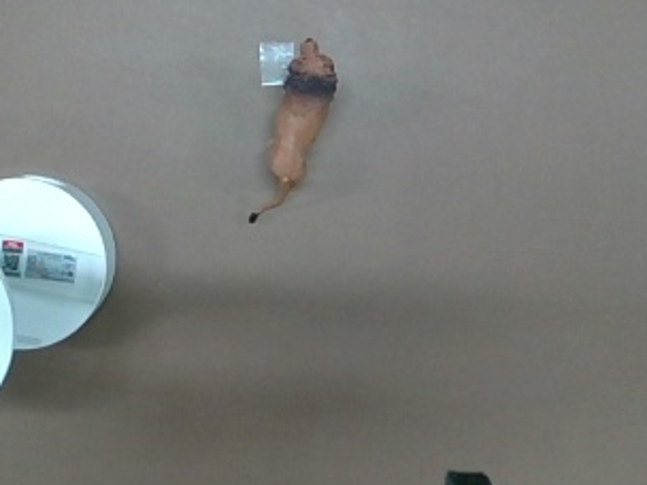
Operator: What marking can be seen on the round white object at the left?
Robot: A printed label with a red patch
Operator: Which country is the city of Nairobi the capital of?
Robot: Kenya
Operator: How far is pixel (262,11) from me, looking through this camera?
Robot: 56.4 centimeters.
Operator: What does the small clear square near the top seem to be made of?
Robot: Clear plastic
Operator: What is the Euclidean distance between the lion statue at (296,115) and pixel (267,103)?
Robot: 5.8 centimeters.
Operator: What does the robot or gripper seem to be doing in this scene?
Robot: It seems to be viewing a few items on a flat surface from above, perhaps before picking one up.
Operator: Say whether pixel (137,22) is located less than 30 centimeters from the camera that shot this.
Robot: No.
